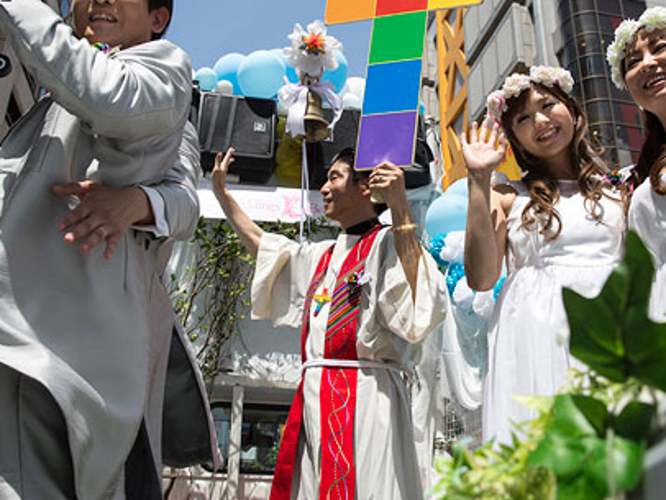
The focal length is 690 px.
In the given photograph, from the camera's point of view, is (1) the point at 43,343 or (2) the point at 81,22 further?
(2) the point at 81,22

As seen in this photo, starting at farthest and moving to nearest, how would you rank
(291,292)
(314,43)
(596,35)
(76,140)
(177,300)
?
(596,35)
(177,300)
(314,43)
(291,292)
(76,140)

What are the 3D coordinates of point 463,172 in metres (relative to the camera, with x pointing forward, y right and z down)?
(10.16, 1.94, -1.15)

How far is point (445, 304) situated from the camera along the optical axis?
2.35 metres

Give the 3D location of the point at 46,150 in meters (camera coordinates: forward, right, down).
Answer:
(1.45, -0.59, -0.21)

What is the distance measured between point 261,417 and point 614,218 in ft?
20.2

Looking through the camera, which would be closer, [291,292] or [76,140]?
[76,140]

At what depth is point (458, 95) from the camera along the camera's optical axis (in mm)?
19432

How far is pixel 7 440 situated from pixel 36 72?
66cm

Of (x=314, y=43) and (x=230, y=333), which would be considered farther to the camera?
(x=230, y=333)

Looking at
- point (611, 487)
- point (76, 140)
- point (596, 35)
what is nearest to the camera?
point (611, 487)

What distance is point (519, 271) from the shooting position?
2.04 m

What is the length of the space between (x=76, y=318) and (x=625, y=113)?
65.7ft

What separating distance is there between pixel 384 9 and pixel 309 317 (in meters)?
1.56

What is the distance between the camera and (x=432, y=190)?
6.80 m

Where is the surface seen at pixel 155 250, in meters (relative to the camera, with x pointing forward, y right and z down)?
(1.70, -0.43, 0.00)

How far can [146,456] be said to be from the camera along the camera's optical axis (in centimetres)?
144

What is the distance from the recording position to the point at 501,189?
225 cm

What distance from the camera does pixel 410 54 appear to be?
9.96 ft

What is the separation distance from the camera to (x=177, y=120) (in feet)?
4.84

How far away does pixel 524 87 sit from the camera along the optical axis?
7.13 feet

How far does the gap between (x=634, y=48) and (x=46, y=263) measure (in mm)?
1667

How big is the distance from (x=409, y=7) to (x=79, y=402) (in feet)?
8.14
